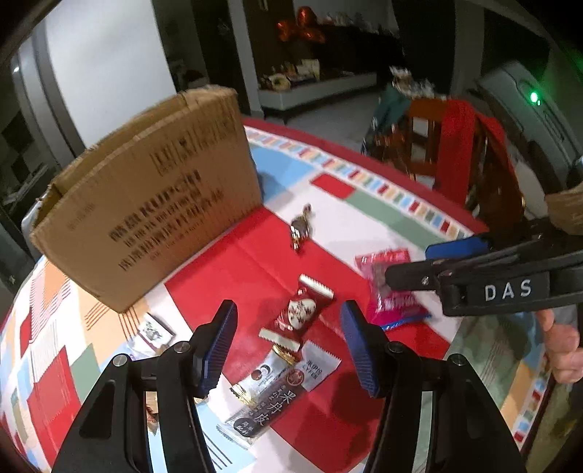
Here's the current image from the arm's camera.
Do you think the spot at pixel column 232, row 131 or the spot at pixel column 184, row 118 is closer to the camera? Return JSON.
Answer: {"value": "spot at pixel column 184, row 118"}
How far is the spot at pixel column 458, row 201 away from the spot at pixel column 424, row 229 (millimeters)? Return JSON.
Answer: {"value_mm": 387}
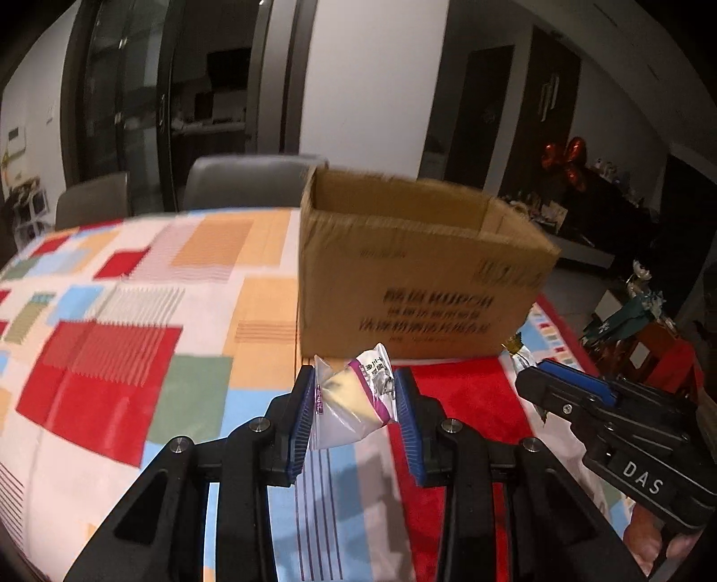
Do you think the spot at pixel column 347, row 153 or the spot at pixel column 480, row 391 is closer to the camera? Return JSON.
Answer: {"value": "spot at pixel column 480, row 391"}
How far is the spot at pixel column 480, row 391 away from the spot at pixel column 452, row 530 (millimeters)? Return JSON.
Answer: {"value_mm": 250}
